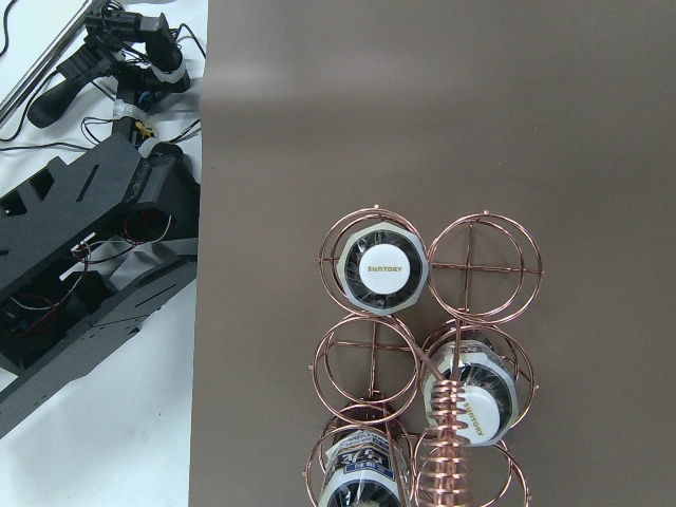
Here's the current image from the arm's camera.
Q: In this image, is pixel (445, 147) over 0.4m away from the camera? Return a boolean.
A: true
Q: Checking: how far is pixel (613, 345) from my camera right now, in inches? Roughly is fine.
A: around 19in
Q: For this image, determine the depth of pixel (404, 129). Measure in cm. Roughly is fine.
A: around 50cm
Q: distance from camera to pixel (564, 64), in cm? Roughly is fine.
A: around 48cm
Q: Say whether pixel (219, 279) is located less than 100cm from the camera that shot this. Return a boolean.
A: true
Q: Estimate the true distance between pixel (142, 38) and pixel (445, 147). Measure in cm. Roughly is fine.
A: around 35cm
